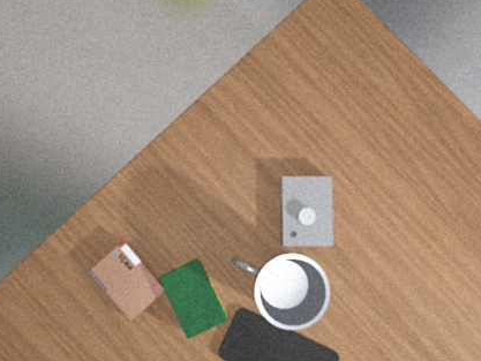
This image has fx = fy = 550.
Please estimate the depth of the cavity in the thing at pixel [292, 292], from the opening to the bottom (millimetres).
87mm

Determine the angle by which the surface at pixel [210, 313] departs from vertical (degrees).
90 deg

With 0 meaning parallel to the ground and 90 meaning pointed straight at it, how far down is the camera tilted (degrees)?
85 deg

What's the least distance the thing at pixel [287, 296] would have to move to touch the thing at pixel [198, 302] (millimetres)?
40mm

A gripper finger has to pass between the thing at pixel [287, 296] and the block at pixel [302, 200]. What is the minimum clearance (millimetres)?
13mm

